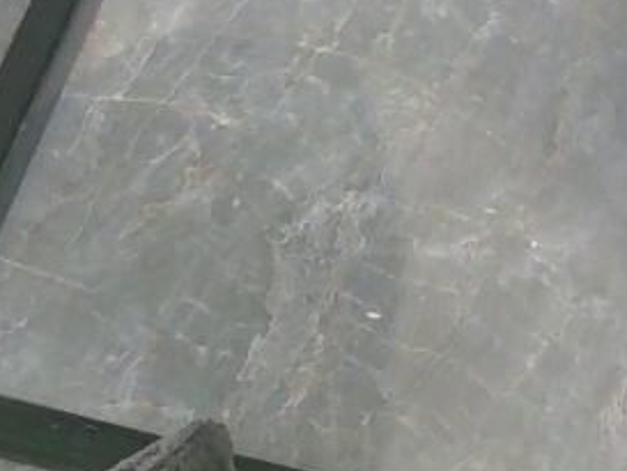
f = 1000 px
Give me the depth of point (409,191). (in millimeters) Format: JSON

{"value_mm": 439}

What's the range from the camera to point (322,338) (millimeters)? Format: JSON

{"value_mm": 409}

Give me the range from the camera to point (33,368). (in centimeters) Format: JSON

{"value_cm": 39.7}

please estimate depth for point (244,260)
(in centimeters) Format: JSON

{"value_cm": 42.1}

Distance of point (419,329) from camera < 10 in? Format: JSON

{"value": false}

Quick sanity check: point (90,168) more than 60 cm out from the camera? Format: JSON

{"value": false}

